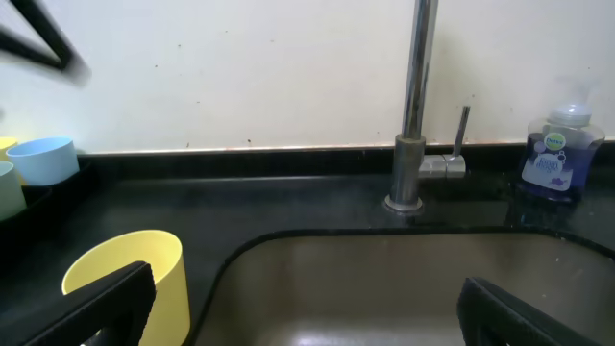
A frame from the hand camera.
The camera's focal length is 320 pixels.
What side-to-side motion aligns the claw with the yellow cup at [150, 245] in metres? Left by 0.131 m
Can you tell me the distance from the gripper's fingers to the faucet in metres? 0.322 m
So how far away from us is the yellow cup at [150, 245] in this picture in metres? 0.259 m
